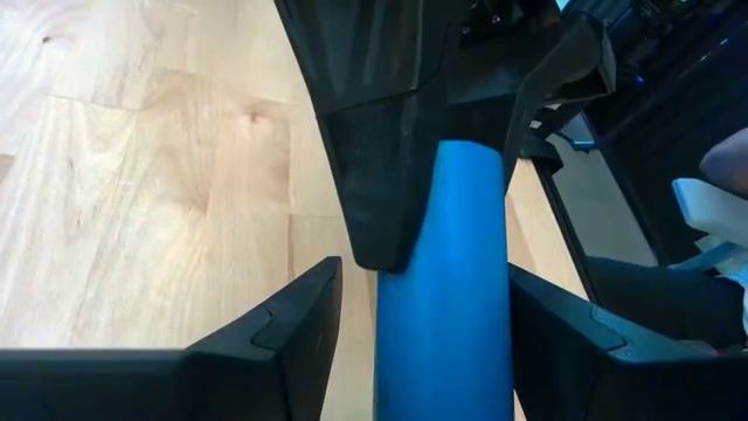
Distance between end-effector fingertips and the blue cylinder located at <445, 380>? about 3.9 centimeters
